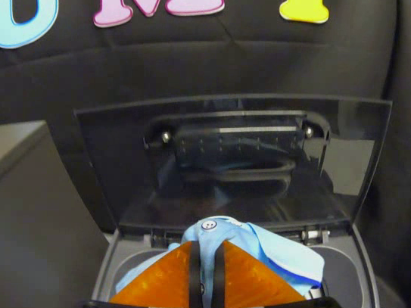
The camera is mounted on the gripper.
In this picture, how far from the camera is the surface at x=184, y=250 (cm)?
13.1

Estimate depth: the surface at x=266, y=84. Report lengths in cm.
65.8

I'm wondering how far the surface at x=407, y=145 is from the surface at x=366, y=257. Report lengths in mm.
560

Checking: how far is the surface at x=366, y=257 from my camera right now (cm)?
26.7

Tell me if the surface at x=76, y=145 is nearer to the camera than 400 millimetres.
No.

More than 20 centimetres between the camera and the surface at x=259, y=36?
Yes.

